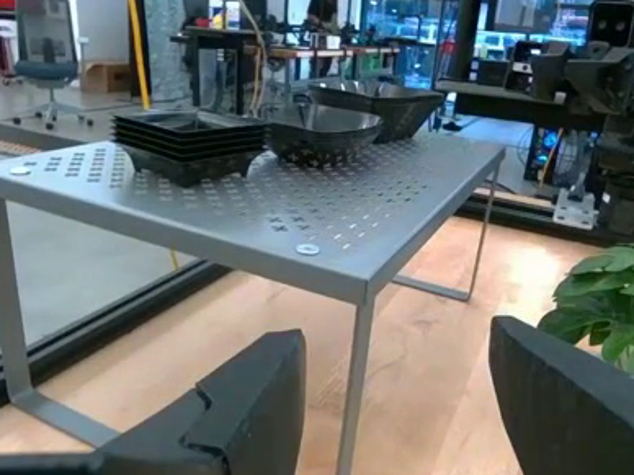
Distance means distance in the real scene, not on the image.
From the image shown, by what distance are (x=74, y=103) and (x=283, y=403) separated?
5590mm

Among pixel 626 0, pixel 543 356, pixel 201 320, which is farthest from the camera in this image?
pixel 626 0

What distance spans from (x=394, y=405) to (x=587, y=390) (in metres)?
0.306

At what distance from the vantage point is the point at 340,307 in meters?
0.483

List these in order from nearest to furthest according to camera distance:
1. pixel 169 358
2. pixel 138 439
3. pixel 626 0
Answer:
pixel 138 439 → pixel 169 358 → pixel 626 0

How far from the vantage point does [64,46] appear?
363.2cm

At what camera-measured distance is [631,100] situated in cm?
51.2

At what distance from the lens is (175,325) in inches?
17.24

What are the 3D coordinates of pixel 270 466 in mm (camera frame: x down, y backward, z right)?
(34, -77, -7)

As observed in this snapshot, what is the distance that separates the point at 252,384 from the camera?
0.076m

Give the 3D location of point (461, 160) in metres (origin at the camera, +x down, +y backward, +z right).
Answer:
(-0.055, -0.379, 0.105)

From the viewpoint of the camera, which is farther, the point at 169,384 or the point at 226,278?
the point at 226,278

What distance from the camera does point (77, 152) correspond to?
323 millimetres

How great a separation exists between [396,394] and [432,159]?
17.0cm

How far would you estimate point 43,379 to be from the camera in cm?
35.9

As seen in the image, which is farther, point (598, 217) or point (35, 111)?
point (35, 111)

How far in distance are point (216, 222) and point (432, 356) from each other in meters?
0.253

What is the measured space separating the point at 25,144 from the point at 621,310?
14.472ft

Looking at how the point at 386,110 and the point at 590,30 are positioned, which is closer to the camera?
the point at 386,110

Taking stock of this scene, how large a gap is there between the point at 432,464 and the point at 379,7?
4489 millimetres

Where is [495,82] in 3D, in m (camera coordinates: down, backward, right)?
(-0.328, -1.101, 0.378)

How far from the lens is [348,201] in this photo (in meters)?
0.267

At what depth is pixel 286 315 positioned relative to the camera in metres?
0.464
